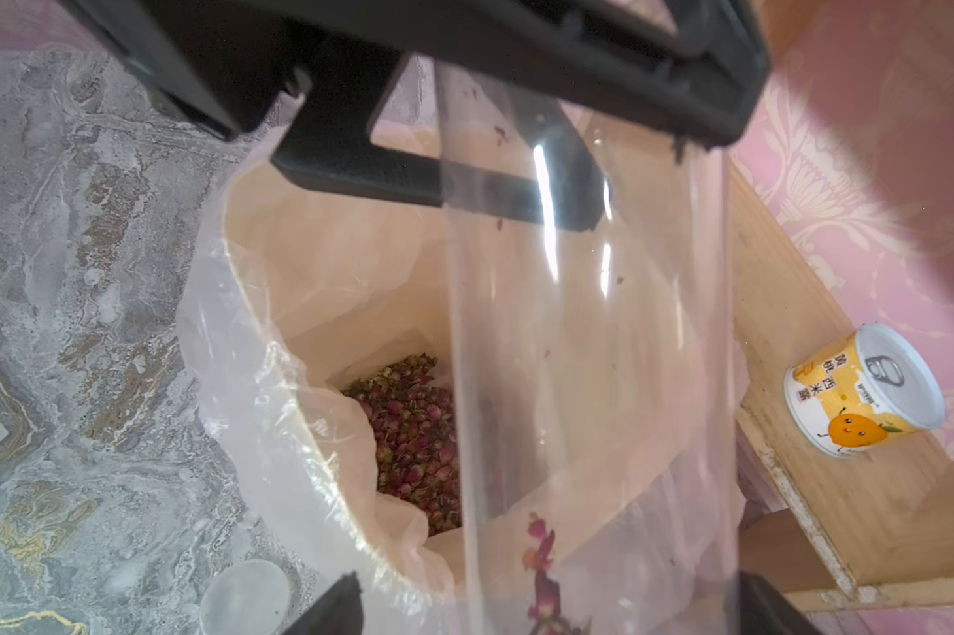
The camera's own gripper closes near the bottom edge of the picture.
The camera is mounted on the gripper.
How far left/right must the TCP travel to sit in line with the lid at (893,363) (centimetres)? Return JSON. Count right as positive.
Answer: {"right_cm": 23.7}
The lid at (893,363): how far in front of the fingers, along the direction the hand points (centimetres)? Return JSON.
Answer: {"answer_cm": 20.5}
